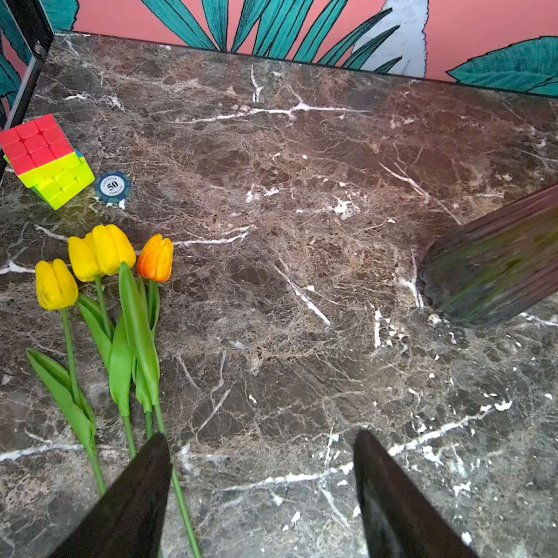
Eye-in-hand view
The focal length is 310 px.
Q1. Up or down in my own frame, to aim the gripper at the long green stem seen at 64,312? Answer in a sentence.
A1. For pointing at the long green stem seen at 64,312, the required vertical shift in the gripper's frame is down.

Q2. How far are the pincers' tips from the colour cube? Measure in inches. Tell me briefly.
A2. Distance from the fingertips to the colour cube: 12.9 inches.

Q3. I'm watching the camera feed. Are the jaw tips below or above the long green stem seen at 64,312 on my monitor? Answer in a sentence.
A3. In the image, the jaw tips are below the long green stem seen at 64,312.

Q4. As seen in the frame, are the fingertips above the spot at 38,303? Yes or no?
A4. No.

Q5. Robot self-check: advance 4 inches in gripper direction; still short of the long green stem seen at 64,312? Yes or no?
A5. yes

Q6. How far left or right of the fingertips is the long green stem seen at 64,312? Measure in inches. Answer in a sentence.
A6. The left/right gap between the gripper fingers and the long green stem seen at 64,312 measures 7.3 inches to the left.

